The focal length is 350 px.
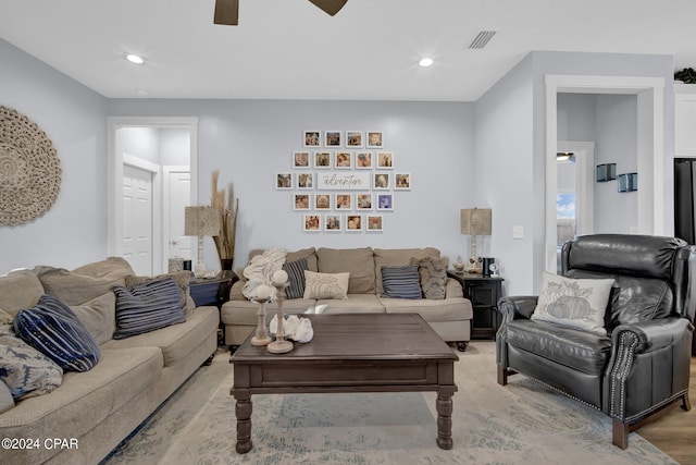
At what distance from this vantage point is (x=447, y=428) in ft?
6.18

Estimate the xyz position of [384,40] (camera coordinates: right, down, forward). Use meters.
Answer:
(0.30, -1.59, 2.89)

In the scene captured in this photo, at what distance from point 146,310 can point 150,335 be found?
0.21 m

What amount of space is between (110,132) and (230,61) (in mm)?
1999

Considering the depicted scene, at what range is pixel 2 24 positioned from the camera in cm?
265

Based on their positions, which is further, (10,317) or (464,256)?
(464,256)

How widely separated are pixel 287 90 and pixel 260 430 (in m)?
3.38

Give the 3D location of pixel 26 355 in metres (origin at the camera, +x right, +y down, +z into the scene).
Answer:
(-1.45, 0.56, 1.57)

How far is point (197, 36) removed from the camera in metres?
2.81

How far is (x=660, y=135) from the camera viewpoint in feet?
10.5

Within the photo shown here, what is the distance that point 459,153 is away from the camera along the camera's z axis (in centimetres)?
438

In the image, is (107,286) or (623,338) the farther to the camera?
(107,286)

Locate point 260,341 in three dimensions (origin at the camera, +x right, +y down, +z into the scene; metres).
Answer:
(-0.51, 0.64, 2.04)

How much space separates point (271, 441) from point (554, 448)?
1.56 meters

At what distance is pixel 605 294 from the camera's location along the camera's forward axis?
7.79 ft

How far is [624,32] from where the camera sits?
111 inches

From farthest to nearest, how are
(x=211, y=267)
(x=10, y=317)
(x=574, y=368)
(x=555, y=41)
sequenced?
(x=211, y=267) → (x=555, y=41) → (x=574, y=368) → (x=10, y=317)

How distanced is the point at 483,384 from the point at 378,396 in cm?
84

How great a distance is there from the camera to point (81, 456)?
1.51 meters

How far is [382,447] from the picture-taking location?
1906mm

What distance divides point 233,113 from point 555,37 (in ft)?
11.1

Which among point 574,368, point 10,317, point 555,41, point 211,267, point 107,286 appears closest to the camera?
point 10,317

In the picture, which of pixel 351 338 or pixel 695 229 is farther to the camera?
pixel 695 229
